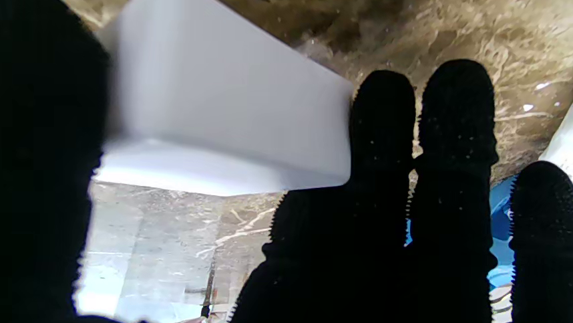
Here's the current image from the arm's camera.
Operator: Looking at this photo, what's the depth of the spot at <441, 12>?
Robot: 10.0cm
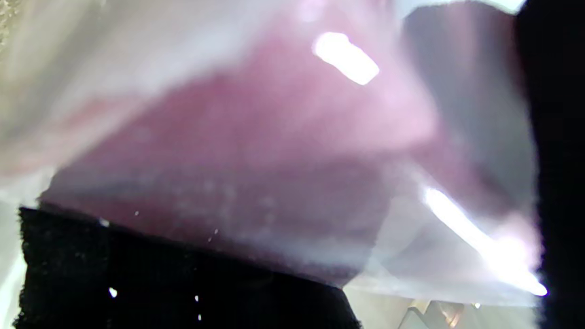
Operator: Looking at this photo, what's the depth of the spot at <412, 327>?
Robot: 70.0cm
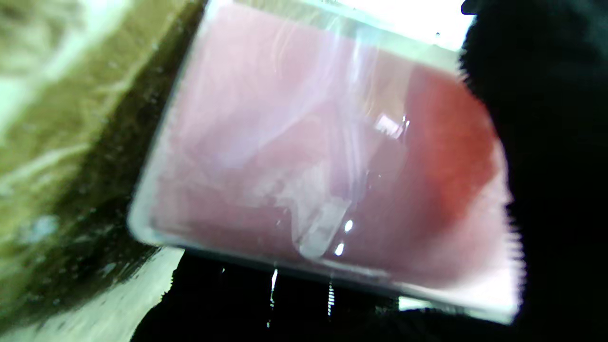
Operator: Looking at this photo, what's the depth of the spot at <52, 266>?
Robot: 5.7cm
